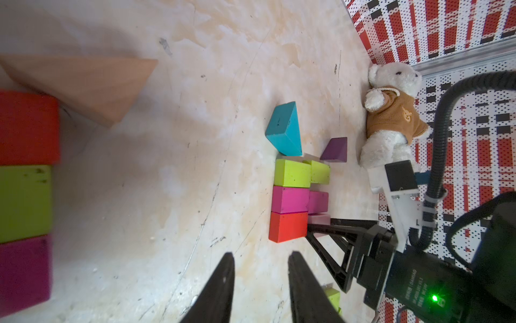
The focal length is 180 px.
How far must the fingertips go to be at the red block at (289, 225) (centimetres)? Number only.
12.5

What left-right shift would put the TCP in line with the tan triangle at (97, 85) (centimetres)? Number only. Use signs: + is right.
-7.5

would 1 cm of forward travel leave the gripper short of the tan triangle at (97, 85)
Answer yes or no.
yes

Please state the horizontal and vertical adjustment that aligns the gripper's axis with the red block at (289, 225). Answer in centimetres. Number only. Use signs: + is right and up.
(3.4, -7.3)

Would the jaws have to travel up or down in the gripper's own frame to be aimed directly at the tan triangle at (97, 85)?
up

